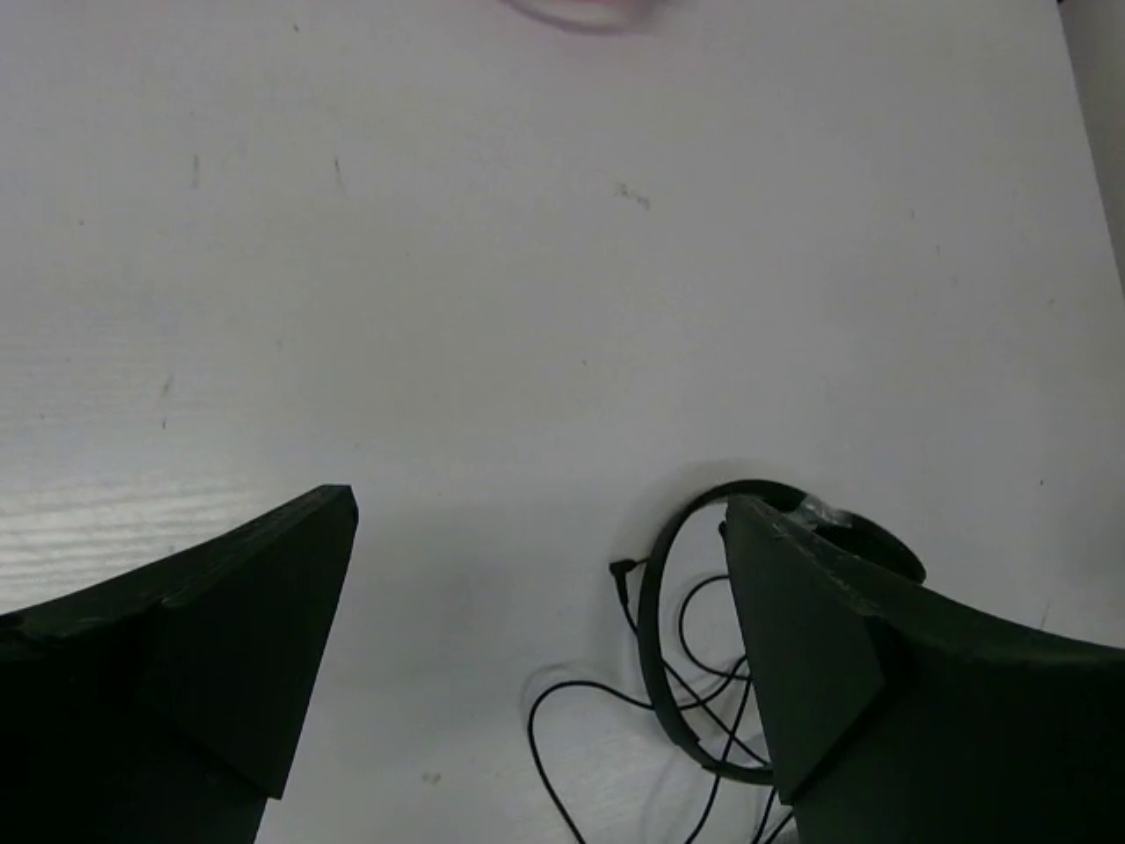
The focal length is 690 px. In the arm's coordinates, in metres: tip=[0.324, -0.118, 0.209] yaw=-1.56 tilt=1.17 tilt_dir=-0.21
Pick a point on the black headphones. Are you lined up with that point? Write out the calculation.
Black headphones: at (849, 531)
Where the gripper would land if lowered straight down: (364, 550)
Error right in the picture ≈ 0.266 m
Error up in the picture ≈ 0.016 m
Picture right, in the arm's axes = (cos(yaw), sin(yaw)) = (cos(-1.56), sin(-1.56)) = (0.011, -1.000)
Picture up, in the arm's axes = (-sin(yaw), cos(yaw)) = (1.000, 0.011)
Move = error right × picture right + error up × picture up = 0.266 × (0.011, -1.000) + 0.016 × (1.000, 0.011) = (0.019, -0.266) m
Target = tip + move = (0.324, -0.118) + (0.019, -0.266) = (0.343, -0.384) m
Distance to move = √(0.019² + (-0.266)²) = 0.267 m
Lined up (within 0.02 m)? 0.267 ≥ 0.02, so no
